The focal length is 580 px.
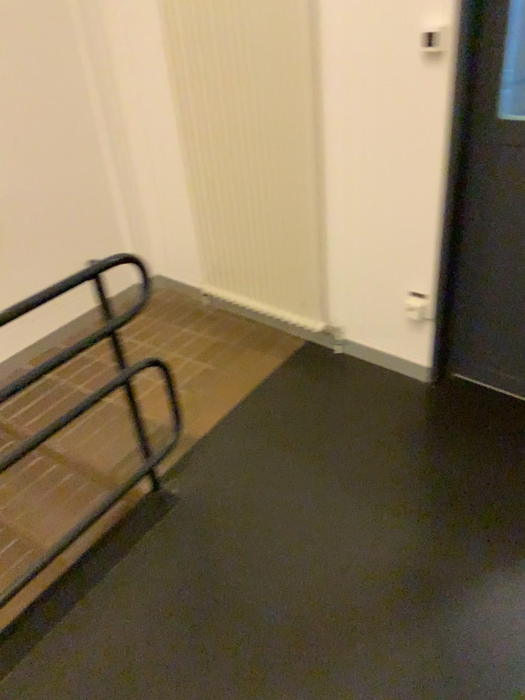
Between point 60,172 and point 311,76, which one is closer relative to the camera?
point 311,76

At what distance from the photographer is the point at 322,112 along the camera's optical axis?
216 cm

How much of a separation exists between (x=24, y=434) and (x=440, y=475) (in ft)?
5.67

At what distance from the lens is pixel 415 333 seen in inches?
93.6

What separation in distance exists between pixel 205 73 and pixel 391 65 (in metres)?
0.82

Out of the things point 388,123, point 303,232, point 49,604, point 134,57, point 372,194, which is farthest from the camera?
point 134,57

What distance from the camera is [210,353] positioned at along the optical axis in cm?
280

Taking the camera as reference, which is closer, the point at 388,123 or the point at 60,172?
the point at 388,123

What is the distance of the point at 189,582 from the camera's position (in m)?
1.73

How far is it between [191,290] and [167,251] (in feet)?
0.85

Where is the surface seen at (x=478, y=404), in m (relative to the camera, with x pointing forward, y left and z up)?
(2.31, -0.87, -0.25)

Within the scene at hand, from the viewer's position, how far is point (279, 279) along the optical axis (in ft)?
8.68

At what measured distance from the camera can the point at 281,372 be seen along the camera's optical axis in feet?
8.58

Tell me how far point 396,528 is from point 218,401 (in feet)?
3.11

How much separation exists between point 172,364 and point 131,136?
3.93 feet

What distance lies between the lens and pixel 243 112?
7.64 ft

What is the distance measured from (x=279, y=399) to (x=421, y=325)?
660 millimetres

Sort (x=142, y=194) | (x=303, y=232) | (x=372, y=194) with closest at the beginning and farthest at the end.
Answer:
1. (x=372, y=194)
2. (x=303, y=232)
3. (x=142, y=194)

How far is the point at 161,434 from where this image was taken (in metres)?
2.31

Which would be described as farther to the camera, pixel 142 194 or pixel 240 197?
pixel 142 194

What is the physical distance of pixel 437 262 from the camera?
2133 mm

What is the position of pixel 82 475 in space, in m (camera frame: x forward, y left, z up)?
(2.34, 0.73, -0.54)

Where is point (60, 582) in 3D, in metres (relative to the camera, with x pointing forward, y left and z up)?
(1.77, 0.62, -0.74)
